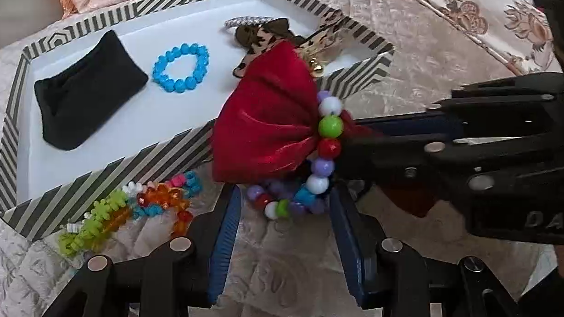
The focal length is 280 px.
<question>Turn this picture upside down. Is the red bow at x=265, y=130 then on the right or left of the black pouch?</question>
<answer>left</answer>
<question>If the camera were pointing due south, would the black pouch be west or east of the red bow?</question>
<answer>east</answer>
